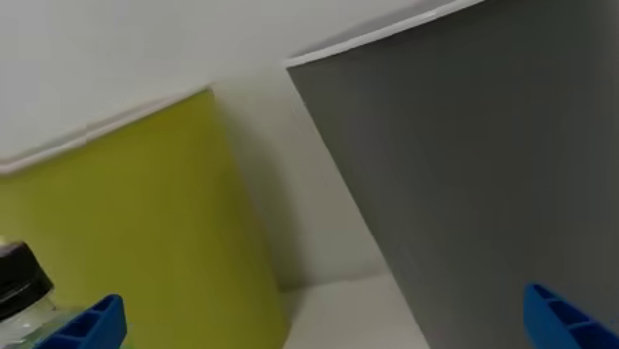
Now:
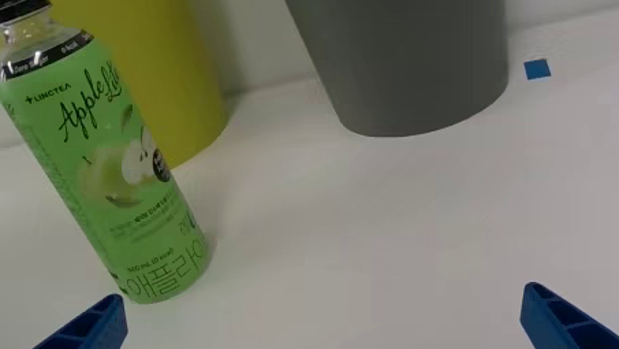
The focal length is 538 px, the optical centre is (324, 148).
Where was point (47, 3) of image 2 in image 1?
[47, 288]
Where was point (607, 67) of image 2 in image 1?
out of view
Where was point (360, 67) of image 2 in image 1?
[463, 308]
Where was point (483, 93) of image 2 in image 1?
out of view
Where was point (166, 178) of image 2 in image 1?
out of view
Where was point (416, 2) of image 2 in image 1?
[540, 232]
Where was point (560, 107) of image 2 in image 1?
out of view
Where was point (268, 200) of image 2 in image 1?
out of view
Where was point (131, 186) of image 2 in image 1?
out of view
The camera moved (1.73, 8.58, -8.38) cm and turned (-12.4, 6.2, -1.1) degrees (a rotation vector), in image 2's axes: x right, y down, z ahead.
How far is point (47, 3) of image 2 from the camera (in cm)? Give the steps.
In image 1: (47, 288)
Lens distortion: small
Without the rotation = (47, 288) rotated by (12.4, -6.2, 1.1) degrees = (-23, 167)
Disparity in y = 167 - 3 = 164 px
Pixels from centre = 167 - 148 = 19 px
Depth = (focal length × move down - pixels from centre × move ahead) / disparity = (538 × 8.58 - 19 × (-8.38)) / 164 = (4616.04 - (-159.22)) / 164 = 4775.26 / 164 = 29.1 cm
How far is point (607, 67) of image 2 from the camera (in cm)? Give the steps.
In image 1: out of view, so can't triangulate
Estimated depth ≈ 42.9 cm
